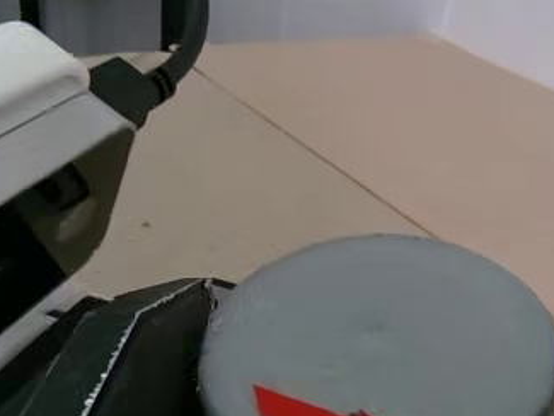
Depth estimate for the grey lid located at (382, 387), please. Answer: 75 mm
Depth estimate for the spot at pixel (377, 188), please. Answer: 495 mm
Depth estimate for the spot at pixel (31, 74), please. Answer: 116 mm
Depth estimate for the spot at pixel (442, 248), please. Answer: 96 mm
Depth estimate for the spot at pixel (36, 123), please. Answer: 114 mm
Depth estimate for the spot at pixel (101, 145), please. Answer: 119 mm
